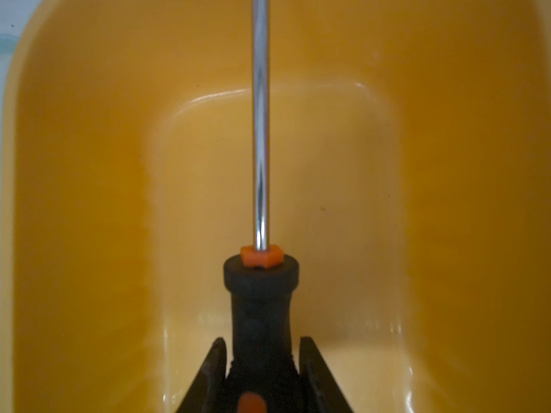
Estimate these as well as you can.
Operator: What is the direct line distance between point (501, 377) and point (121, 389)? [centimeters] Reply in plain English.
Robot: The distance is about 16.2cm.
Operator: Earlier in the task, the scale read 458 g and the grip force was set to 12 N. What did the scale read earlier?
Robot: 458 g
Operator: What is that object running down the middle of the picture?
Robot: A screwdriver with a black and orange handle
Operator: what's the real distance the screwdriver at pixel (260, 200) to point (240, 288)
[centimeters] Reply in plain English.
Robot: roughly 3.0cm
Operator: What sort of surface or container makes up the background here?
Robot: A yellow-orange plastic bin
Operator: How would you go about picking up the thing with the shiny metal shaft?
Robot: Grip it firmly around the thick handle and keep the metal end from knocking into anything as you lift.
